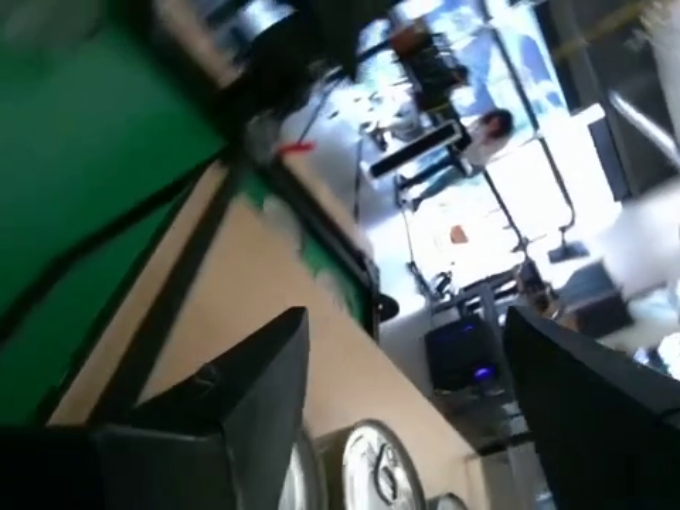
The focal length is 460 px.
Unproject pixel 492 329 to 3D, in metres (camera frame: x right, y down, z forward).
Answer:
(1.193, 0.581, 3.535)

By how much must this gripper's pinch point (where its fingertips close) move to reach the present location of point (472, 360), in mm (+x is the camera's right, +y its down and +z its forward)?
(940, 743, 3166)

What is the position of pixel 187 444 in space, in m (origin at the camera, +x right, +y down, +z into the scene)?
(-0.016, 0.020, 0.050)

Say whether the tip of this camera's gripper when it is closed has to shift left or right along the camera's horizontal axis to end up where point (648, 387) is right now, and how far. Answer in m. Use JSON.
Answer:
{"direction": "right", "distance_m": 0.027}

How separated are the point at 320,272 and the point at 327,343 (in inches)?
12.21

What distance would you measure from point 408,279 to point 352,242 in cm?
314.4

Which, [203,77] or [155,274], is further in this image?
[203,77]

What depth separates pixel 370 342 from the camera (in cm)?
37.2

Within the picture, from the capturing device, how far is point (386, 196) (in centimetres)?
438.7

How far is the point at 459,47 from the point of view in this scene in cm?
373.4

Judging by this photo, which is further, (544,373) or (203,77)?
(203,77)

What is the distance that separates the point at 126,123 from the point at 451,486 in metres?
0.453

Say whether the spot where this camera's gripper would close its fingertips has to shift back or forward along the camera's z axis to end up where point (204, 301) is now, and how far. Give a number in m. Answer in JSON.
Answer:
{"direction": "forward", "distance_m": 0.123}

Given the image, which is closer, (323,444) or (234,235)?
(323,444)

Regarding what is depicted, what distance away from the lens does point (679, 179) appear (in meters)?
3.763

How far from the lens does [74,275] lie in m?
0.350

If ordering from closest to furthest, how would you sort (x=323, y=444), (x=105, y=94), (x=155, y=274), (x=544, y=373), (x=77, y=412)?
(x=544, y=373) < (x=77, y=412) < (x=155, y=274) < (x=323, y=444) < (x=105, y=94)

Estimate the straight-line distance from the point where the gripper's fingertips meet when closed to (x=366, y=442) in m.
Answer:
0.151

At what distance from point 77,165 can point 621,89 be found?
14.335ft

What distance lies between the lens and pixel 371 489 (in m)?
0.226

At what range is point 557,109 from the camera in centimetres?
380.9

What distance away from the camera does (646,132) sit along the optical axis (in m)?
3.711

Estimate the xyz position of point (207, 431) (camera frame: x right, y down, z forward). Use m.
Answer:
(-0.016, 0.021, 0.058)

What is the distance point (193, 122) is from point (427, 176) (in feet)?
12.810

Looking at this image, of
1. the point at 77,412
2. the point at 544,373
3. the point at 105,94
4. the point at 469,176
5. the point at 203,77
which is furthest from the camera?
the point at 469,176

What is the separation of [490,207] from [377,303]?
373.5 centimetres

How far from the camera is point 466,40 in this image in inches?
145.89
